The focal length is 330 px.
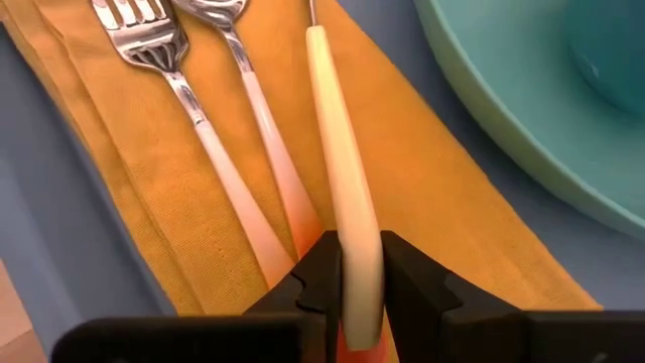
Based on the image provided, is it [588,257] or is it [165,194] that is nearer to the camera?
[165,194]

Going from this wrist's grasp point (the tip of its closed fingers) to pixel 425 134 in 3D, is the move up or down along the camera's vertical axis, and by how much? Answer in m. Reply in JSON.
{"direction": "up", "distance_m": 0.040}

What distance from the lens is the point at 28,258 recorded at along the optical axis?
0.104 metres

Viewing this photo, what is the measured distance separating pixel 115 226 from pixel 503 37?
0.607 feet

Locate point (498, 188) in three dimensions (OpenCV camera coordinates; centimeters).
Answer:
(7.4, 0.1, 13.9)

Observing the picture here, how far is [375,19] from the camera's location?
152 mm

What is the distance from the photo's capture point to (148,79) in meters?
0.126

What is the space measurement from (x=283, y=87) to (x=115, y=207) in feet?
0.249

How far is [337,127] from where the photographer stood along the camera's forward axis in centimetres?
10.8

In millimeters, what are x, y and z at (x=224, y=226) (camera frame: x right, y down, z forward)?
(-36, 15, 115)

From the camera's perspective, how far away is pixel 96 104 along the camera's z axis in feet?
0.384

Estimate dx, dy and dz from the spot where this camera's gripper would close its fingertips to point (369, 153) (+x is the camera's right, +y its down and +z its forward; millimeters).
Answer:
(7, -31, 18)

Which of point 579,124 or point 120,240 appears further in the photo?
point 579,124

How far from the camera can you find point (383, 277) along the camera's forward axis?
3.55 inches

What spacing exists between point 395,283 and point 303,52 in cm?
10.1

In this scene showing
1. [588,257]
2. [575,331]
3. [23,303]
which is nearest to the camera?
[575,331]

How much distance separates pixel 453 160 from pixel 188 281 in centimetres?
10.9

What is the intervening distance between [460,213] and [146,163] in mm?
119

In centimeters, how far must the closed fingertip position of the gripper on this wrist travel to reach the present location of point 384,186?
2.9

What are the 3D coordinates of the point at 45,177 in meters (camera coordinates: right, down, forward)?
(-0.098, -0.002, 0.113)

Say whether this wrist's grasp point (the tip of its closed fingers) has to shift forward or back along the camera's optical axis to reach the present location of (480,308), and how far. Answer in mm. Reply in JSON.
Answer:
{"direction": "back", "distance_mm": 51}

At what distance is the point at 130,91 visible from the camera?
0.123 meters

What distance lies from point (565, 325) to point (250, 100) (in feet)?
0.371

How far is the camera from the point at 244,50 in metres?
0.129

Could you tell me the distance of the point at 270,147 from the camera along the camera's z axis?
118mm

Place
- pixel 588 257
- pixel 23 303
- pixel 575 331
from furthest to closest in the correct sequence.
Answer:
pixel 588 257 > pixel 23 303 > pixel 575 331
